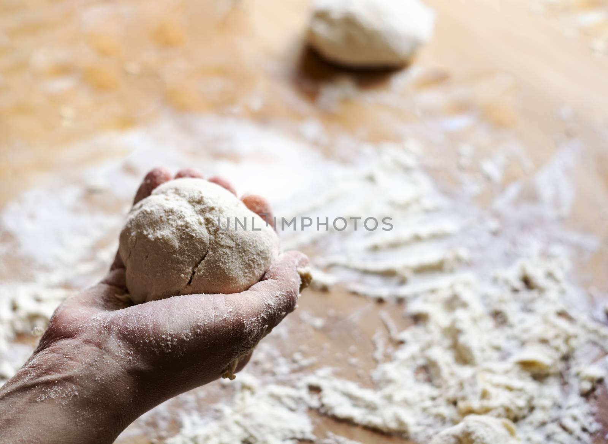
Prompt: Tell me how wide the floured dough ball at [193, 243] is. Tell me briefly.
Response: For the floured dough ball at [193, 243], the width is 8.8 cm.

